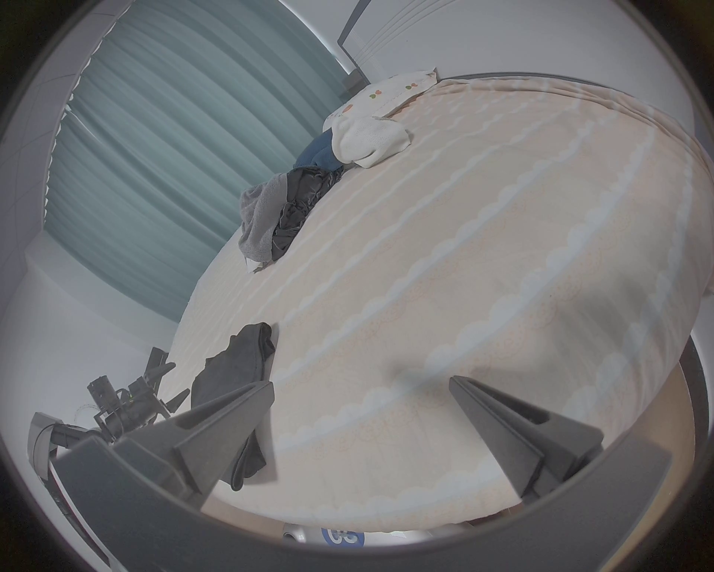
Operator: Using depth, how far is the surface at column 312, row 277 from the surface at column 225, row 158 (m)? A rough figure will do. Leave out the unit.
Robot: 1.58
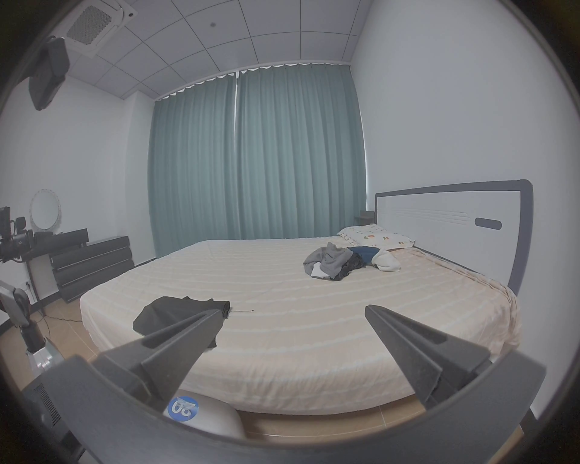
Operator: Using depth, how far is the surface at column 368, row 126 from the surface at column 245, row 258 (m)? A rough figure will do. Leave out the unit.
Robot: 1.98
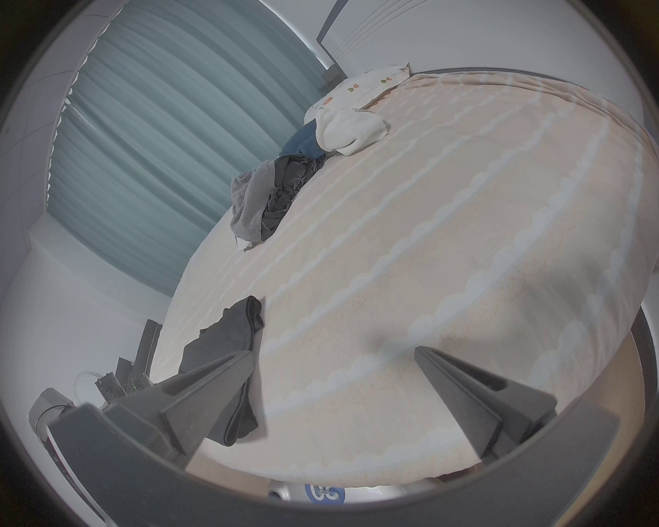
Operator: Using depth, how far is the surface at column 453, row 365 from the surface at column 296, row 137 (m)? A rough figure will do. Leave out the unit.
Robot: 0.53
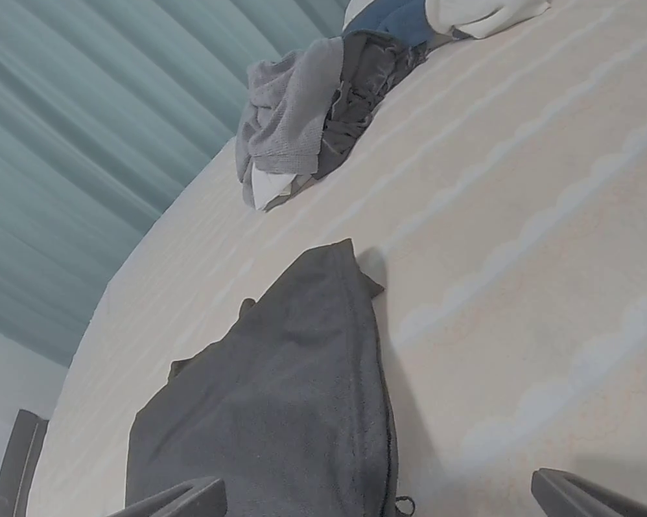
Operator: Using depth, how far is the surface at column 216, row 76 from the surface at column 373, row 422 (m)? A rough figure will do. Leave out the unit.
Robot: 1.65
